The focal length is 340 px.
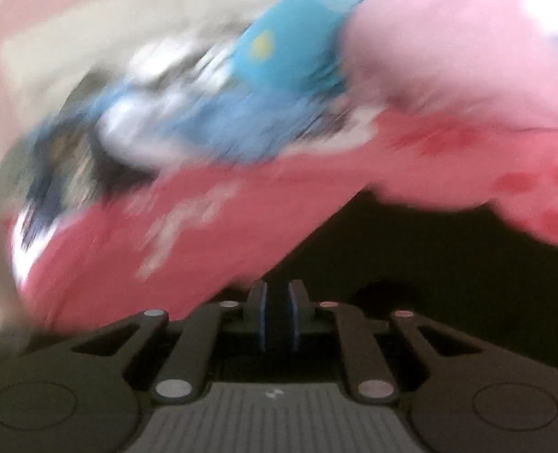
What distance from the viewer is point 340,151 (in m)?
0.444

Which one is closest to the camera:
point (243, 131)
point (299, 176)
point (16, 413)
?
point (16, 413)

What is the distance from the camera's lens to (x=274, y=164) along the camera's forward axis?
44.6cm

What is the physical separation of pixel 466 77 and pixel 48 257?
602mm

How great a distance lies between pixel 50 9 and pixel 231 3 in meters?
0.654

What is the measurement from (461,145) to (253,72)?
43.9 cm

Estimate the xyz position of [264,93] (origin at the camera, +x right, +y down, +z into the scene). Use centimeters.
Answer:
(-2.8, -25.3, 61.9)

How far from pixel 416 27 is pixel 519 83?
6.38 inches

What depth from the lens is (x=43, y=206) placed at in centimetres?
48.6

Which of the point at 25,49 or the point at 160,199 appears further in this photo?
the point at 25,49

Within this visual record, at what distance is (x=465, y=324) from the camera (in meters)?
0.189

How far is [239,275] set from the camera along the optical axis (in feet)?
0.917

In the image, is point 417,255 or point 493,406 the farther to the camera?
point 417,255

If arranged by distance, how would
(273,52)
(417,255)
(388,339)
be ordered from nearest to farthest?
1. (388,339)
2. (417,255)
3. (273,52)

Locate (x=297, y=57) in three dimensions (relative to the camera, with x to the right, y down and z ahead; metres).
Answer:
(0.033, -0.296, 0.550)

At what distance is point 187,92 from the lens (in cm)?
60.6

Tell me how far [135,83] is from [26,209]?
13.97 inches

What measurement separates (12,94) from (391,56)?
966 mm

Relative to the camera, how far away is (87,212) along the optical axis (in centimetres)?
44.4

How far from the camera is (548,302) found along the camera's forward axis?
0.580 feet

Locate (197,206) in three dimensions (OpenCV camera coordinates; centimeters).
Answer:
(-9.4, -2.3, 39.0)

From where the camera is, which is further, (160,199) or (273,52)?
(273,52)

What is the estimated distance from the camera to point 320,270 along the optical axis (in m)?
0.260
